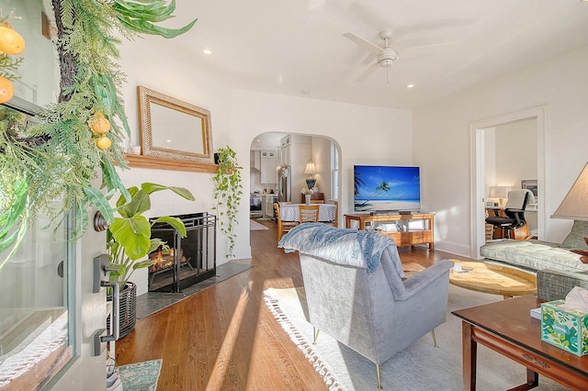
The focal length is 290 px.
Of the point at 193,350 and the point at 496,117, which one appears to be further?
the point at 496,117

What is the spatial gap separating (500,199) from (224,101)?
21.4 feet

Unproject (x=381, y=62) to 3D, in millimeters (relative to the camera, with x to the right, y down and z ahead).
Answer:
(984, -1488, 3219)

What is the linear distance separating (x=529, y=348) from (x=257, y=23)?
320cm

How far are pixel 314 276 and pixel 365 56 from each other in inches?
114

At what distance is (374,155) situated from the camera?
577 centimetres

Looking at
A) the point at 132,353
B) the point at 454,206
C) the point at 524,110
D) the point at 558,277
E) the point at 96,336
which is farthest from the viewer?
the point at 454,206

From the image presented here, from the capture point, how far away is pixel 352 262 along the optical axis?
5.17 feet

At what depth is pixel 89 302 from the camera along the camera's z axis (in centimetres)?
73

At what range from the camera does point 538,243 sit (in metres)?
3.39

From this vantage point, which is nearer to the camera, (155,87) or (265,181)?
(155,87)

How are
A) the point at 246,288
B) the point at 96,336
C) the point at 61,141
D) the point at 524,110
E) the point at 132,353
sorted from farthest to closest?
the point at 524,110 > the point at 246,288 > the point at 132,353 > the point at 96,336 > the point at 61,141

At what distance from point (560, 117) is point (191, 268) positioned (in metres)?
4.96

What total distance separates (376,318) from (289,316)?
1.19 m

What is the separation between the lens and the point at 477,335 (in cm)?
140

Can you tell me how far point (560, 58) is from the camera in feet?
11.8

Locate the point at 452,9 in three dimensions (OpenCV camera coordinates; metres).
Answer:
(1.47, -1.73, 2.67)

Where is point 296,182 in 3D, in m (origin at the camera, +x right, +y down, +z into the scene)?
(0.08, -0.44, 9.59)

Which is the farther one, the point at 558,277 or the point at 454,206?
the point at 454,206

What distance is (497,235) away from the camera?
20.9 feet

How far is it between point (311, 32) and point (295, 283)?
2.89 m

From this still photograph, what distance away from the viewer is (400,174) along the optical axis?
5.48 m

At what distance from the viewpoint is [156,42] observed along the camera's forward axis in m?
3.26
